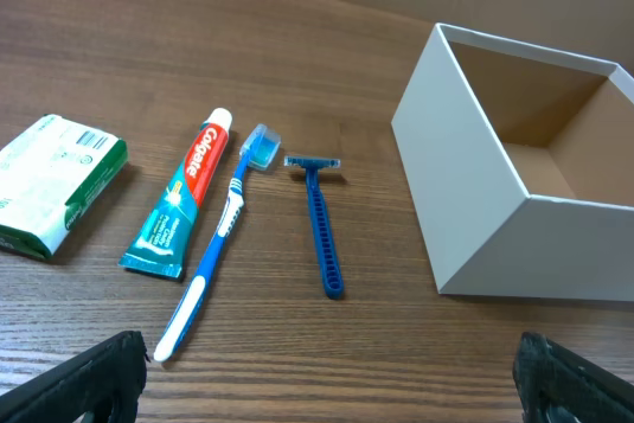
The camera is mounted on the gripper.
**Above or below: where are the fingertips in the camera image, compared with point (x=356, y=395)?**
above

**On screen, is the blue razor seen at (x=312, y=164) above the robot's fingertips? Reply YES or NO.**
YES

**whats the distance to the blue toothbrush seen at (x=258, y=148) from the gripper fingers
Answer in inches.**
8.8

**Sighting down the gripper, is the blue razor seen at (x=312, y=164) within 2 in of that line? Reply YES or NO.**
YES

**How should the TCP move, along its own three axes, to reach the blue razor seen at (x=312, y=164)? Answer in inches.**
0.6 to the left / 0.9 down / 8.3 forward

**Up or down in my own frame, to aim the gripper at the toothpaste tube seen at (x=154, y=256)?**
down

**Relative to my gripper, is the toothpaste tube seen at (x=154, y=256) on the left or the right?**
left

